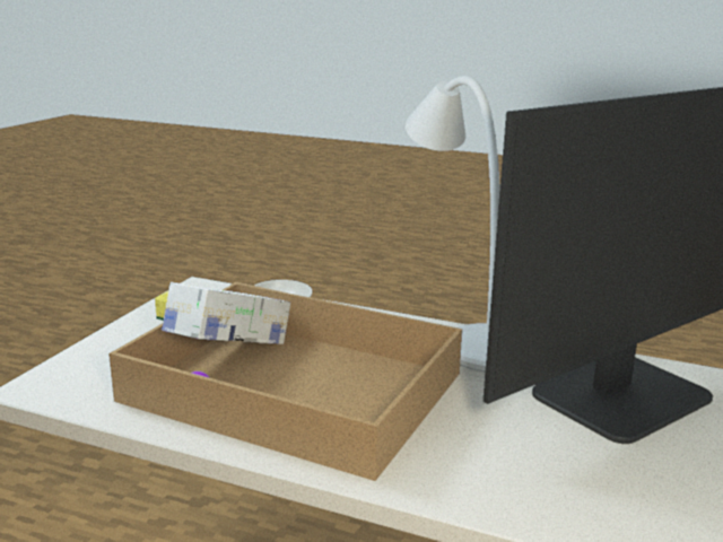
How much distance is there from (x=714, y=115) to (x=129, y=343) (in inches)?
33.42

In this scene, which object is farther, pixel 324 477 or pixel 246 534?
pixel 246 534

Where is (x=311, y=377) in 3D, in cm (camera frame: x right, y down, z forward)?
(-7.4, 15.7, 114.1)

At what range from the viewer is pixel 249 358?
1196 mm

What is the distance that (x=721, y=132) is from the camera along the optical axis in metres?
1.05

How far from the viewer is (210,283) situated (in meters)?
1.49

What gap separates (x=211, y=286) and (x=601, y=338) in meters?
0.76

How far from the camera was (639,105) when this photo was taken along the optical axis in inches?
36.38

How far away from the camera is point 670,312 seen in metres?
1.11

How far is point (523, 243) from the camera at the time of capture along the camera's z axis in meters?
0.87

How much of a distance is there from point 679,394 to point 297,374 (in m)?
0.55

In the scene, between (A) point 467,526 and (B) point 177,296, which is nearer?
(A) point 467,526

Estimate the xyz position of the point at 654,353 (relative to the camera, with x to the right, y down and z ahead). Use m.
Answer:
(0.988, 0.280, 2.609)

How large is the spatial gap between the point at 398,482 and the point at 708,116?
0.62m

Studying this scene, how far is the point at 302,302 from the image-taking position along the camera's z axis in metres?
1.25

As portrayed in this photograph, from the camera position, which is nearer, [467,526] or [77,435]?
[467,526]

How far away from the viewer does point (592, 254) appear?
95.6 centimetres
